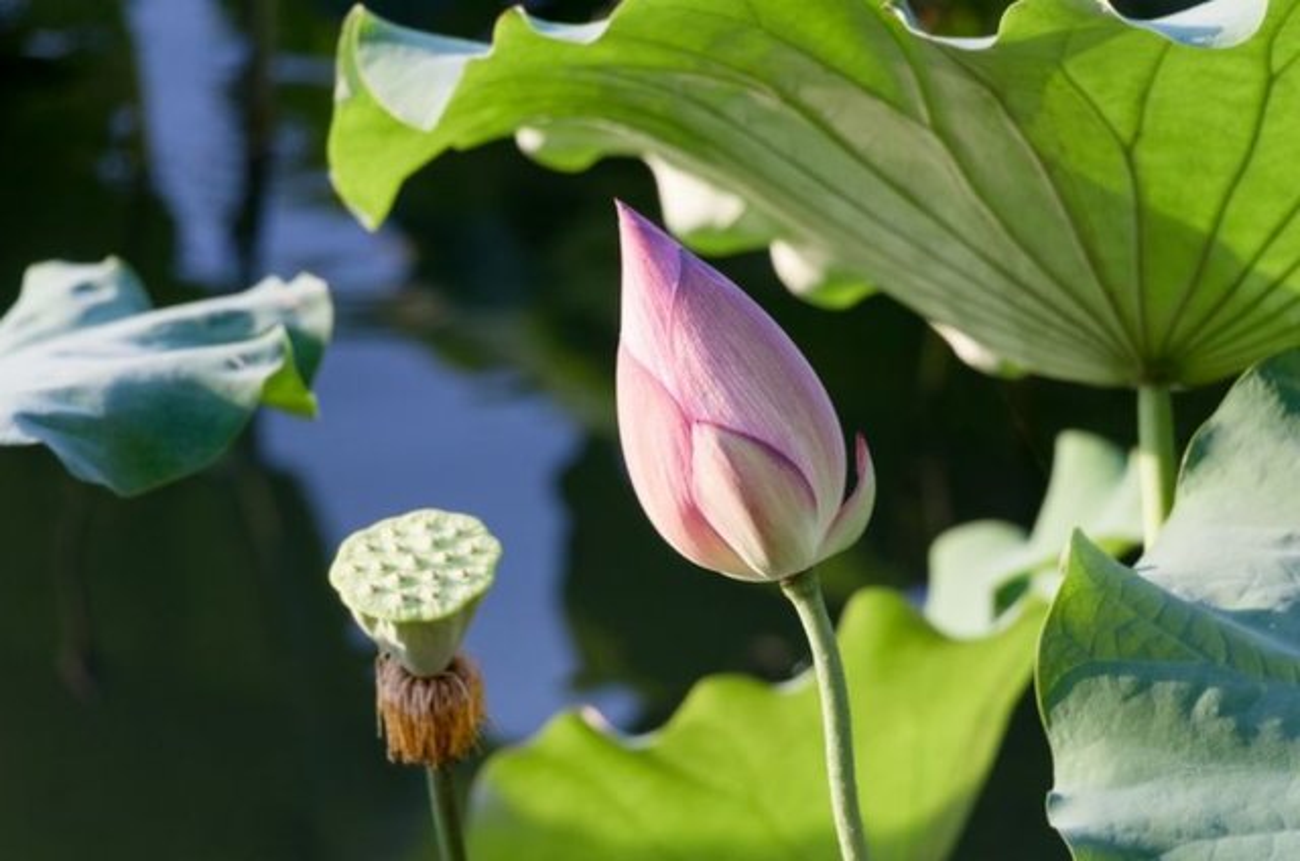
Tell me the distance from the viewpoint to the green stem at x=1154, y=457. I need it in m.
It's roughly 1.198 metres from the lens.
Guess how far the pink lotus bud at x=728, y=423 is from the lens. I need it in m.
Roughly 0.952 metres.
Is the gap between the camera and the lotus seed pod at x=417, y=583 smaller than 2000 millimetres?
Yes
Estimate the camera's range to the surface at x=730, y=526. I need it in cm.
Around 95.4 centimetres.
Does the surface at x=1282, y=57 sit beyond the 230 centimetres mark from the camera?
No
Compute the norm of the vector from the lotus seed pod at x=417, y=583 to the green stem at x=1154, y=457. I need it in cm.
That's roughly 31.6 centimetres.
